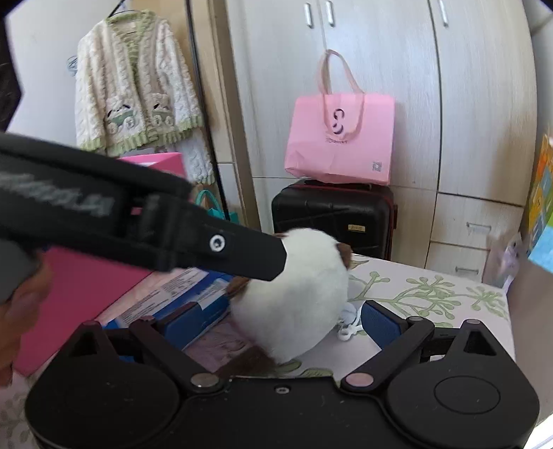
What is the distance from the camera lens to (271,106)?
0.870 meters

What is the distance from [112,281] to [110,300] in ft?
0.067

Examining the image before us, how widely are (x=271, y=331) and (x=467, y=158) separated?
0.824 meters

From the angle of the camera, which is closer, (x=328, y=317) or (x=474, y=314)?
(x=328, y=317)

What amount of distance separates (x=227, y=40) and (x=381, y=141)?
878mm

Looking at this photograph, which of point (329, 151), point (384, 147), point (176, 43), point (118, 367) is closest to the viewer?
point (118, 367)

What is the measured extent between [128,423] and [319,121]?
79.0 cm

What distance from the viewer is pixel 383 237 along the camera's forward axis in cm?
67.3

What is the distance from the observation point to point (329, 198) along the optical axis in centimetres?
71.9

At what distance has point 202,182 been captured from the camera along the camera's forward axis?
4.088 ft

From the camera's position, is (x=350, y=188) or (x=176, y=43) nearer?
(x=350, y=188)

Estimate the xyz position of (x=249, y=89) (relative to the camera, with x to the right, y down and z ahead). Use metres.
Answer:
(-0.101, -0.500, 0.876)

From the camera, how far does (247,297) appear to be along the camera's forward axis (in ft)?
0.453

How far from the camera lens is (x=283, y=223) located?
793mm

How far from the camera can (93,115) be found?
740mm

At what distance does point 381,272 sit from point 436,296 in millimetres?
57

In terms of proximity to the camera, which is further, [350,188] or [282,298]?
[350,188]

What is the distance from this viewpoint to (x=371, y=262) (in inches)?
9.44

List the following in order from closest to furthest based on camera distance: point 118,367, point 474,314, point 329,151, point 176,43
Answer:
1. point 118,367
2. point 474,314
3. point 329,151
4. point 176,43

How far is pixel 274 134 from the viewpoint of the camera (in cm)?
91.9

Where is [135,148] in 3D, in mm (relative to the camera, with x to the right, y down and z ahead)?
(-548, -307, 896)

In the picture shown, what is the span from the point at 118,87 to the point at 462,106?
1.189 meters

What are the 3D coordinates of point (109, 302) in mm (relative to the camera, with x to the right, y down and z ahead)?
(-165, 72, 212)
